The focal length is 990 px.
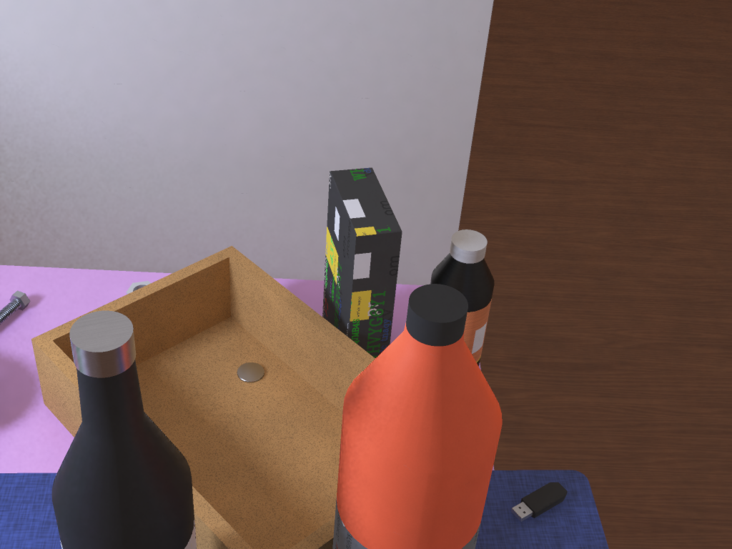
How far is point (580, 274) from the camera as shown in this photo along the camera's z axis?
225.7 centimetres

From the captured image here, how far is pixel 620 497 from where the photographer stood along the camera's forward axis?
176.2 centimetres

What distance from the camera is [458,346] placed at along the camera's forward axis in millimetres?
504

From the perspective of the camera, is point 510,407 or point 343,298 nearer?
point 343,298

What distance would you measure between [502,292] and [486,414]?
168.1 cm

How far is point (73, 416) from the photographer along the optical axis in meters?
0.796

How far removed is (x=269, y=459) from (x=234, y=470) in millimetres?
31

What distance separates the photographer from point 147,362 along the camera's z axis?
88.7 cm

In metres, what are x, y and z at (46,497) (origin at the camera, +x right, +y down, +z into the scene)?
(-0.247, 0.173, 0.769)

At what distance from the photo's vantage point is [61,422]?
82.7 cm

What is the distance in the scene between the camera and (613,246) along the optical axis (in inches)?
92.57

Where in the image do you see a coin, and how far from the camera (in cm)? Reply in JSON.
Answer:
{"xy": [250, 372], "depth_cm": 88.2}

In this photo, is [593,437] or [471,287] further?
[593,437]

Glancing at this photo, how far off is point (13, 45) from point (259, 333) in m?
0.419

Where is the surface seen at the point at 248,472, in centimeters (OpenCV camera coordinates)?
(-9.4, 15.9, 79.8)

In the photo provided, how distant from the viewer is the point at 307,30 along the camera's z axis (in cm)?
102.7

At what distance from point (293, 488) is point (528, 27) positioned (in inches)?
107.79

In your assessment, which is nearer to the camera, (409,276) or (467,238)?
(467,238)
